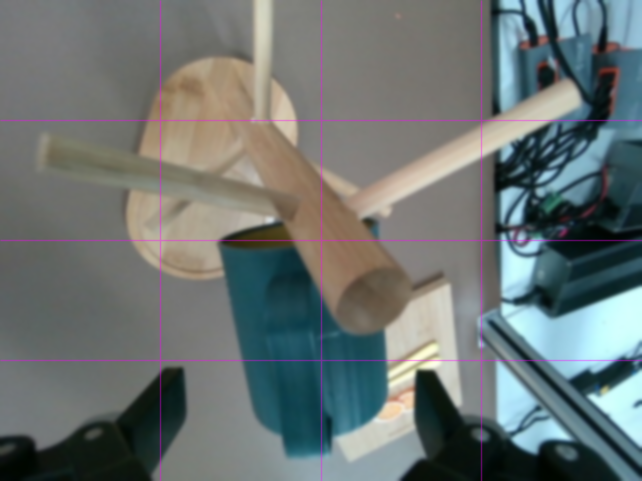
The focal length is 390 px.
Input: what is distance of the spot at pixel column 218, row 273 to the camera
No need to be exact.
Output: About 42 cm
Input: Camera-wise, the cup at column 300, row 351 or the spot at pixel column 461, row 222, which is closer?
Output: The cup at column 300, row 351
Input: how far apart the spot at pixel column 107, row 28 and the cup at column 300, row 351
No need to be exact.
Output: About 29 cm
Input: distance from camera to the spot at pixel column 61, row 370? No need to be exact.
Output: About 42 cm
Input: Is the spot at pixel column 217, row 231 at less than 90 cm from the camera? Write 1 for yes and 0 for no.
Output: 1
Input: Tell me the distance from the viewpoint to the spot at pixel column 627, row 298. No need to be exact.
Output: About 79 cm
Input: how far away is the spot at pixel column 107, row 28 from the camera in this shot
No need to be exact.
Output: About 29 cm
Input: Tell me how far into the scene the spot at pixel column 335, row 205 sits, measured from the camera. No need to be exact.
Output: About 14 cm
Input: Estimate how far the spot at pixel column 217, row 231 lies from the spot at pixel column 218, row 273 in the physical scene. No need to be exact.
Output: About 5 cm
